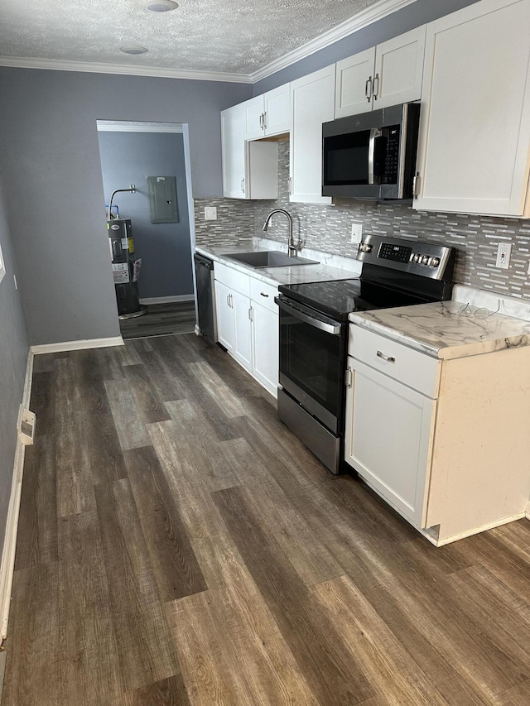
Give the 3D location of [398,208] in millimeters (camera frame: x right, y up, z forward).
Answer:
(775, 840, 2922)

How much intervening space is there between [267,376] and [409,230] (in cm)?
138

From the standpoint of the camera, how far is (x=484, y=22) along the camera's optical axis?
6.07 ft

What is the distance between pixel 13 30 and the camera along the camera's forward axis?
128 inches

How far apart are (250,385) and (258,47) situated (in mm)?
2501

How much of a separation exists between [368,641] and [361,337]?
3.93 ft

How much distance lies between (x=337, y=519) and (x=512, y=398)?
920 mm

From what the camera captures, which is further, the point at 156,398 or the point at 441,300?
the point at 156,398

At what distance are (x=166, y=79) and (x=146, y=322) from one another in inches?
99.0

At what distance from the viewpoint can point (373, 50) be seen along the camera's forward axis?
2471mm

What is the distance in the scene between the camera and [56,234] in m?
4.48

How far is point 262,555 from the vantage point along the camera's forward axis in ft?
6.84

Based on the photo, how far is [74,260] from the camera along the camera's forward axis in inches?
181

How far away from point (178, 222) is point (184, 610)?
5507mm

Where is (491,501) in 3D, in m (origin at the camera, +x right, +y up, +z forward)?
(0.97, -0.64, 2.17)

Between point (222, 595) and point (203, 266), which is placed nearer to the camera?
point (222, 595)

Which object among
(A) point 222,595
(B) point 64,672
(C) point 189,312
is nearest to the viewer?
(B) point 64,672

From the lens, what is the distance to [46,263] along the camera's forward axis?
14.8 feet

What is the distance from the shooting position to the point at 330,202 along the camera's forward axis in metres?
3.06

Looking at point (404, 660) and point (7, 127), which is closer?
point (404, 660)

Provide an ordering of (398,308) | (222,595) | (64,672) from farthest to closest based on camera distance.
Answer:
1. (398,308)
2. (222,595)
3. (64,672)

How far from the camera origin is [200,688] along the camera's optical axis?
153 centimetres

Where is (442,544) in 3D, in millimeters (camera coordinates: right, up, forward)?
(748, -805, 2123)
